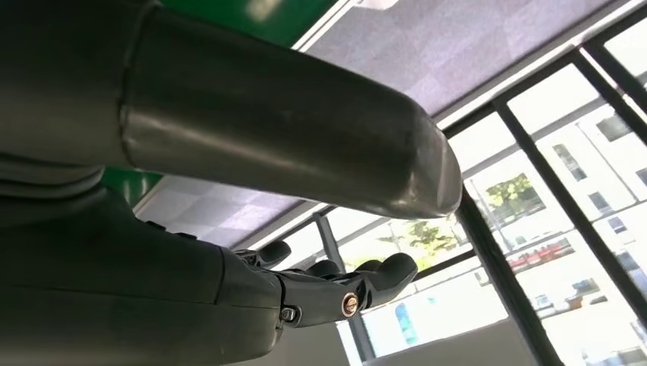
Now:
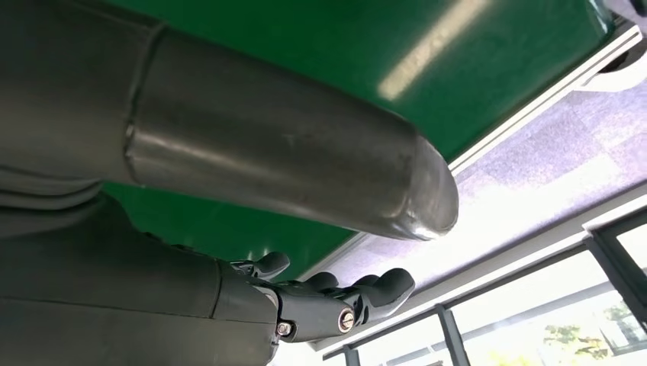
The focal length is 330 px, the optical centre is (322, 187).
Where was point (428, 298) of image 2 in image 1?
[306, 208]
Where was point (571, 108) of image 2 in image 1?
[403, 32]
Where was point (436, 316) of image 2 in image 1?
[314, 223]
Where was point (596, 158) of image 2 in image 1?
[425, 78]
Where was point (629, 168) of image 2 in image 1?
[449, 88]
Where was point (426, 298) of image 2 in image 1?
[305, 208]
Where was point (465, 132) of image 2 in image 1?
[282, 33]
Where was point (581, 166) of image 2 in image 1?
[415, 85]
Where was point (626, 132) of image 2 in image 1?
[444, 56]
